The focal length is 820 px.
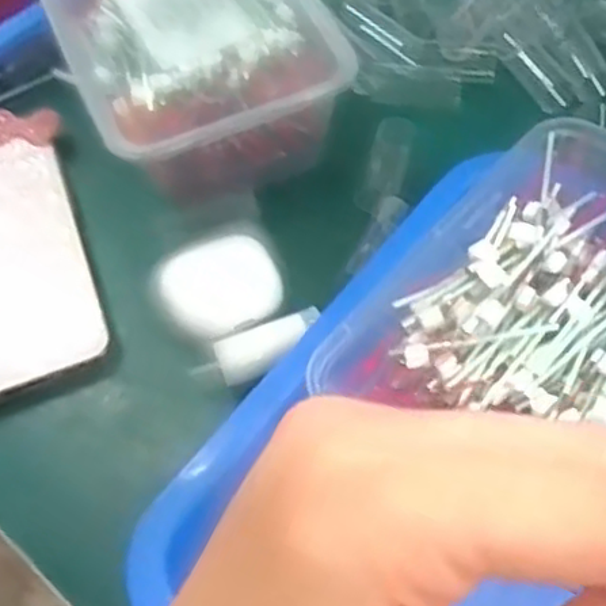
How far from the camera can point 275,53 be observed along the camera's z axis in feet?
1.310

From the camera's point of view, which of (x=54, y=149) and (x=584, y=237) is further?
(x=54, y=149)

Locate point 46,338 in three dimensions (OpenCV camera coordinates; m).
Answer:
(-0.111, 0.016, 0.367)

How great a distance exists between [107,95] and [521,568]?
1.129 feet

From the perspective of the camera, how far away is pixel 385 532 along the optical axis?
0.105 metres

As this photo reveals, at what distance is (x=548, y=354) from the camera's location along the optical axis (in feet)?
0.976

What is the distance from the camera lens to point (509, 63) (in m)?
0.442

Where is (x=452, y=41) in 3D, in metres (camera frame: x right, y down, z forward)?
(0.083, -0.144, 0.455)

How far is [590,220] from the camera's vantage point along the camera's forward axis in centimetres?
31.5

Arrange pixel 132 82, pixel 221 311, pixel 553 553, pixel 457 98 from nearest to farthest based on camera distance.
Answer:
pixel 553 553
pixel 221 311
pixel 132 82
pixel 457 98

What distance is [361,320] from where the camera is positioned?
303 millimetres

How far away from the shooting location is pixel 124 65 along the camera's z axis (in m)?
0.412

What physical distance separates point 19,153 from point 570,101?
289mm

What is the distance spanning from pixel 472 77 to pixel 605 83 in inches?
2.77

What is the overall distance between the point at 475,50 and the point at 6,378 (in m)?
0.292

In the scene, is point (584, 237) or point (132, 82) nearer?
point (584, 237)

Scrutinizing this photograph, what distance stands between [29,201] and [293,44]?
150 millimetres

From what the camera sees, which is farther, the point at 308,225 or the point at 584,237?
the point at 308,225

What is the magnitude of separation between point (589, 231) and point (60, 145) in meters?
0.286

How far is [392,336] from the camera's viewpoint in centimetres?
30.6

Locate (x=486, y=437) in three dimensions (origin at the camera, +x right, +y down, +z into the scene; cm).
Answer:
(2.8, 2.1, 12.4)

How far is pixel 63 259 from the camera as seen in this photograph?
1.277 ft

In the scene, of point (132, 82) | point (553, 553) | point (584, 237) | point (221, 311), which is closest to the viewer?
point (553, 553)
